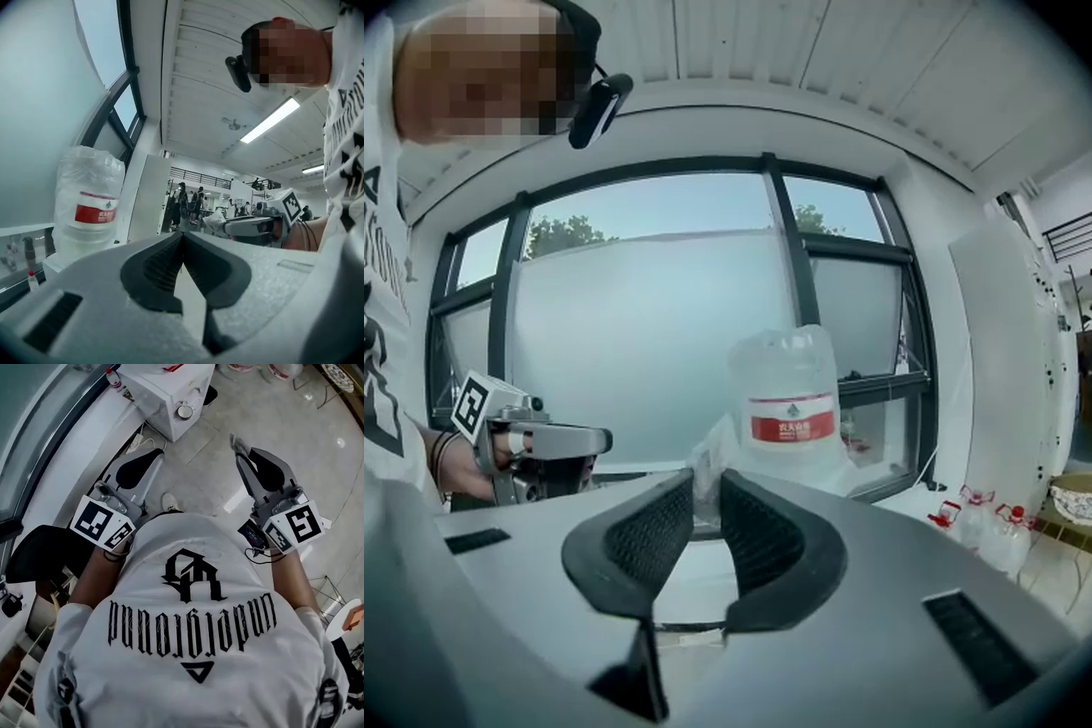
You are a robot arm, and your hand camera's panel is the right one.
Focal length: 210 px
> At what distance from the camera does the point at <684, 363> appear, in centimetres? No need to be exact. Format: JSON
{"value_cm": 104}
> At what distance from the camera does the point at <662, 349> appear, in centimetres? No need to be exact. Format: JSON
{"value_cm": 103}
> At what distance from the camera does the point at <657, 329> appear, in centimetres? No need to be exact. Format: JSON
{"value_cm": 103}
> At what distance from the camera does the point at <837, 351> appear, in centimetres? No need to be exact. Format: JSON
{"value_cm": 125}
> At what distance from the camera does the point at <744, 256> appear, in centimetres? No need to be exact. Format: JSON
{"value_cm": 110}
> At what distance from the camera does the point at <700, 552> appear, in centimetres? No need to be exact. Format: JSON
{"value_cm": 85}
